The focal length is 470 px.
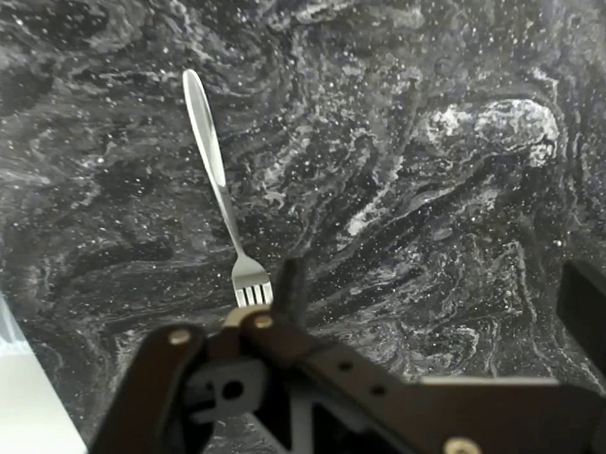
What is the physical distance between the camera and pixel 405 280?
14.27 inches

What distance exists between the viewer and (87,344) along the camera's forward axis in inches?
14.85

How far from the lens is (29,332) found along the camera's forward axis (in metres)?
0.368

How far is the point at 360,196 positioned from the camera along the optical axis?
32.3 centimetres

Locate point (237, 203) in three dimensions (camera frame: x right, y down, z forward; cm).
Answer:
(-4.3, -1.6, 32.2)

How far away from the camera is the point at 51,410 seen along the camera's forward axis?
624mm

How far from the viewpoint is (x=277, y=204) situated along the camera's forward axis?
1.063 ft

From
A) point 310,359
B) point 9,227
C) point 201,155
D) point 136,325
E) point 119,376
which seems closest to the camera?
point 310,359

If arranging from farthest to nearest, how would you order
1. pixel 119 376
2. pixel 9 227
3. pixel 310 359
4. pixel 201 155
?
1. pixel 119 376
2. pixel 9 227
3. pixel 201 155
4. pixel 310 359

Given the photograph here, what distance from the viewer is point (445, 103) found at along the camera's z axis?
0.962 feet

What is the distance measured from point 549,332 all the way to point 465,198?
170 millimetres

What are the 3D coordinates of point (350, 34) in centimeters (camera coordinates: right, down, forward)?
(2.8, -11.1, 27.1)

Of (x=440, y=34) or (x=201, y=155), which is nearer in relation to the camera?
(x=440, y=34)

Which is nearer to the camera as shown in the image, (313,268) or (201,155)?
(201,155)

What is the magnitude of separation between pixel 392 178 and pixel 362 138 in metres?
0.036

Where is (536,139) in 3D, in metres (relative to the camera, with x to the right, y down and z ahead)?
(0.159, -0.060, 0.308)

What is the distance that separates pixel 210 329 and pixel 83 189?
139mm

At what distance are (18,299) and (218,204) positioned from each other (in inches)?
6.34

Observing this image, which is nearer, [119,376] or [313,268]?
[313,268]

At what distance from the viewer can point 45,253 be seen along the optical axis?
0.335m

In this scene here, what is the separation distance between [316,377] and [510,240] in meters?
0.304

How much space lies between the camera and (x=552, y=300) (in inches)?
15.03

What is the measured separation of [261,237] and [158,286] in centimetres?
8.5
